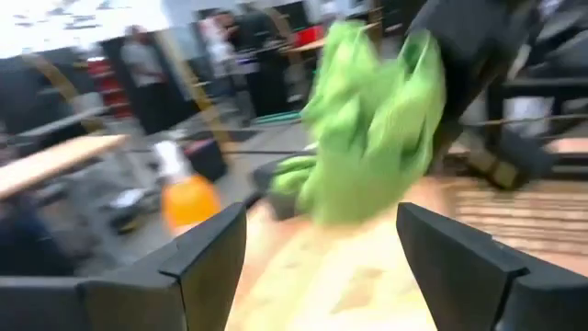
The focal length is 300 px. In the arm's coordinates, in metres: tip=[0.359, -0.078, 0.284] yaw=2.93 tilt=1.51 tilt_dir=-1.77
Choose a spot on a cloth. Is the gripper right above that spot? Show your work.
Cloth: pixel (372, 111)
Spot straight below the gripper: below the image
Gap right in the image ≈ 0.034 m
Gap up in the image ≈ 0.064 m
Image right, in the arm's axes = (cos(yaw), sin(yaw)) = (cos(2.93), sin(2.93)) = (-0.978, 0.210)
Image up, in the arm's axes = (-sin(yaw), cos(yaw)) = (-0.210, -0.978)
Move = gap right × image right + gap up × image up = 0.034 × (-0.978, 0.210) + 0.064 × (-0.210, -0.978) = (-0.047, -0.055) m
Target = tip + move = (0.359, -0.078) + (-0.047, -0.055) = (0.312, -0.133) m
Distance to move = √((-0.047)² + (-0.055)²) = 0.072 m
Lined up (within 0.02 m)? 0.072 ≥ 0.02, so no
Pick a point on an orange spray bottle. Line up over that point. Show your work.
Orange spray bottle: pixel (190, 205)
Spot straight below the gripper: below the image
Gap right in the image ≈ -0.203 m
Gap up in the image ≈ 0.299 m
Image right, in the arm's axes = (cos(yaw), sin(yaw)) = (cos(2.93), sin(2.93)) = (-0.978, 0.210)
Image up, in the arm's axes = (-sin(yaw), cos(yaw)) = (-0.210, -0.978)
Move = gap right × image right + gap up × image up = -0.203 × (-0.978, 0.210) + 0.299 × (-0.210, -0.978) = (0.136, -0.335) m
Target = tip + move = (0.359, -0.078) + (0.136, -0.335) = (0.495, -0.413) m
Distance to move = √(0.136² + (-0.335)²) = 0.362 m
Lined up already (within 0.02 m)? 0.362 ≥ 0.02, so no
